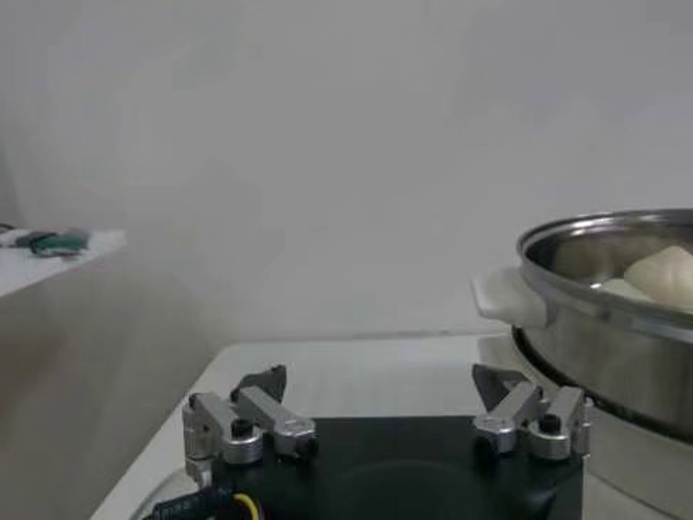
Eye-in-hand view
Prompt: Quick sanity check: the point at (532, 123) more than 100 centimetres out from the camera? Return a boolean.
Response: false

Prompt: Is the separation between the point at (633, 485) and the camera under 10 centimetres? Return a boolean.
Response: false

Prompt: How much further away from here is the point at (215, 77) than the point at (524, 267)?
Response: ~32.7 centimetres

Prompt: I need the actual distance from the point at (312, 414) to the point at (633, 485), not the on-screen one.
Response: ~35.2 centimetres

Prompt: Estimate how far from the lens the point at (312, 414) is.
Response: ~54.8 centimetres

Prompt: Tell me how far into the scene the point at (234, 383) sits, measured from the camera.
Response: ~62.9 centimetres

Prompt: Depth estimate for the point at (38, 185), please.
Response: ~73.4 centimetres

